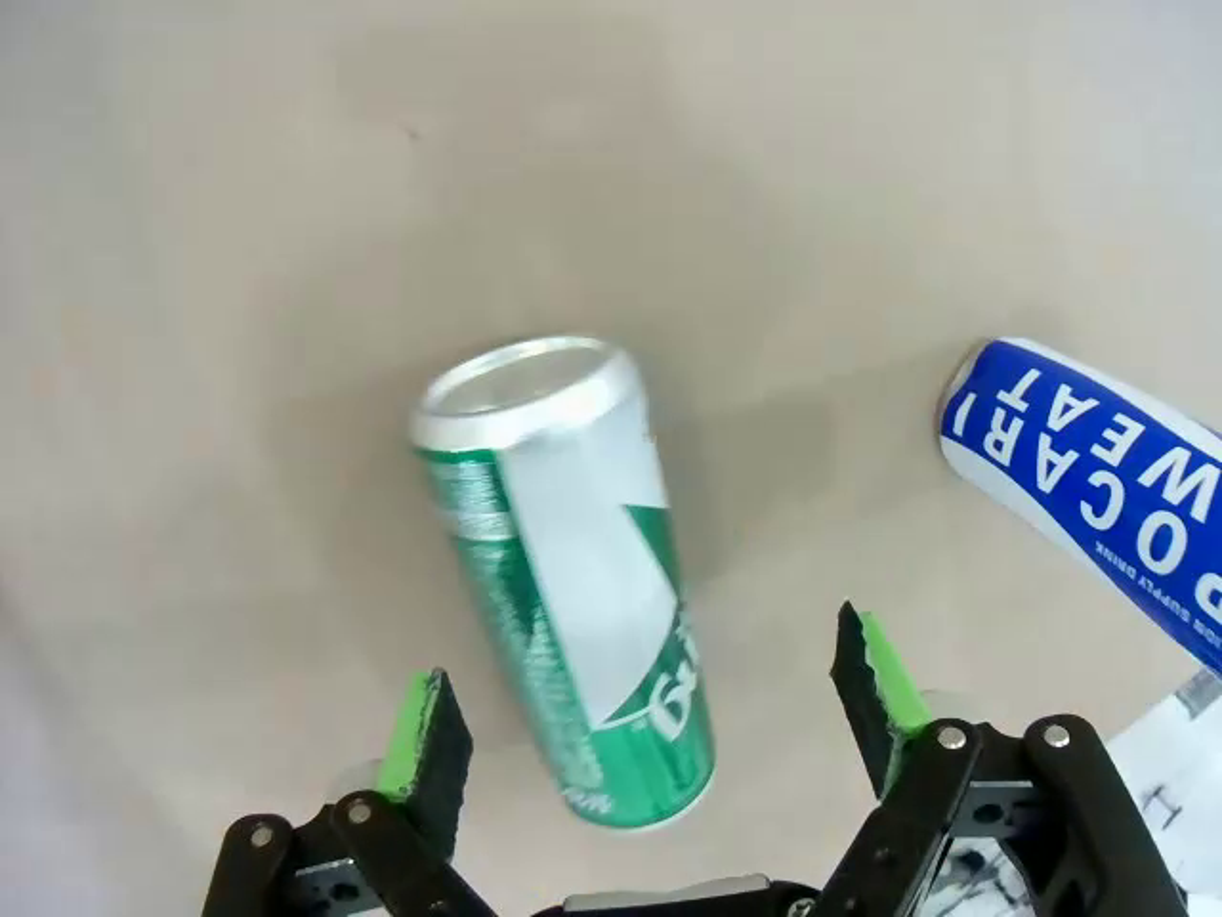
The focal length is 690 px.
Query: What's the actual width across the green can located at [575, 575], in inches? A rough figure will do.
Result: 2 inches
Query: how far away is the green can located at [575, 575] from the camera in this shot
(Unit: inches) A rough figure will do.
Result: 6 inches
